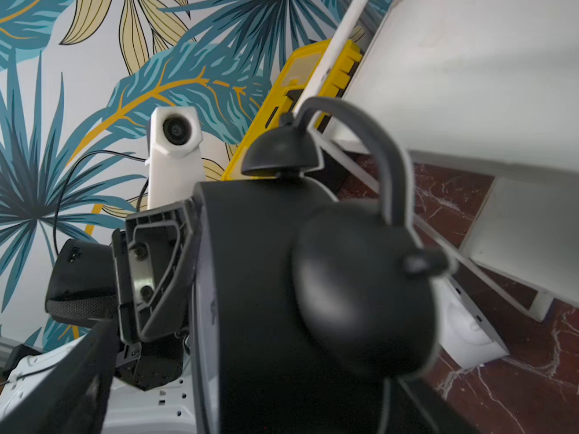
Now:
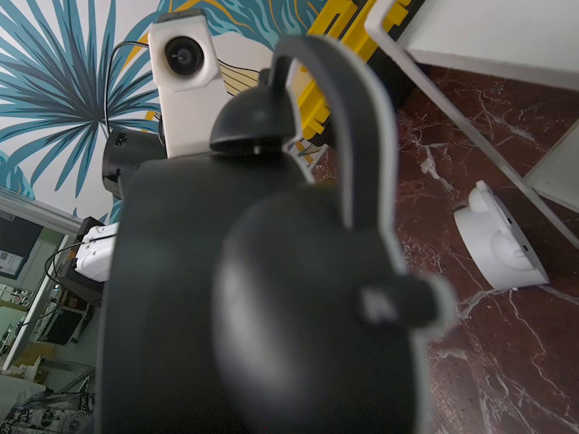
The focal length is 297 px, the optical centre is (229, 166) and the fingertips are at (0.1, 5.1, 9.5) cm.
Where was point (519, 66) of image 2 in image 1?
[428, 153]
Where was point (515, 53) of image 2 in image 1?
[423, 142]
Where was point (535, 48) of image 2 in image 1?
[440, 134]
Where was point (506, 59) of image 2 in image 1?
[416, 147]
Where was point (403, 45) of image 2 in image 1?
[330, 136]
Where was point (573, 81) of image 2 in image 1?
[473, 164]
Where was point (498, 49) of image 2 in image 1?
[410, 137]
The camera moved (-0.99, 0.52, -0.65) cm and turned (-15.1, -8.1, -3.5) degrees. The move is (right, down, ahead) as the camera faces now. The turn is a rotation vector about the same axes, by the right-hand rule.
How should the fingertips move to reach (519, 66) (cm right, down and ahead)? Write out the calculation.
Same point in image 1: (428, 153)
Lens distortion: small, but non-square pixels can throw off triangulation
Depth ≈ 11.0 cm
Right of the camera ≈ 10.8 cm
Down from the camera ≈ -3.5 cm
Offset = (right, down, depth) - fingertips = (10.8, -3.5, 11.0) - (0.1, 5.1, 9.5) = (10.7, -8.6, 1.5) cm
If I closed now, would that point be between the fingertips? no
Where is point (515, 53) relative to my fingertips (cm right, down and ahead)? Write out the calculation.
Same point in image 1: (423, 142)
Lens distortion: small, but non-square pixels can throw off triangulation
Depth ≈ 11.1 cm
Right of the camera ≈ 10.8 cm
Down from the camera ≈ -3.9 cm
Offset = (right, down, depth) - fingertips = (10.8, -3.9, 11.1) - (0.1, 5.1, 9.5) = (10.7, -9.0, 1.6) cm
If I closed now, would that point be between the fingertips? no
